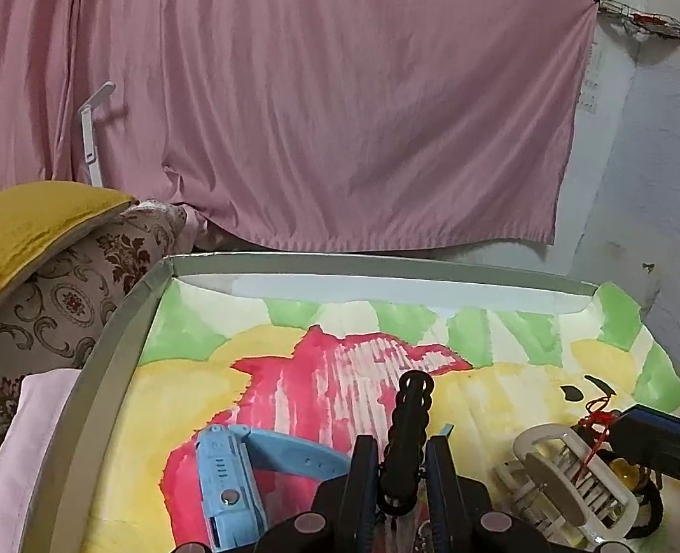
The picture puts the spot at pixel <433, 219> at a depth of 1.27 m.
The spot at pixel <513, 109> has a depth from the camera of 1.09 m.
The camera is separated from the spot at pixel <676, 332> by 0.84 m.
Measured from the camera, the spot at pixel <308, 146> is 1.15 m away.
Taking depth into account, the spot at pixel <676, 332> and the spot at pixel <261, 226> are 1.35 m apart.
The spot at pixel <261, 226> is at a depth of 1.25 m.
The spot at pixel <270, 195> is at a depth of 1.22 m.
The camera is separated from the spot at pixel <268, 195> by 1.22 m.
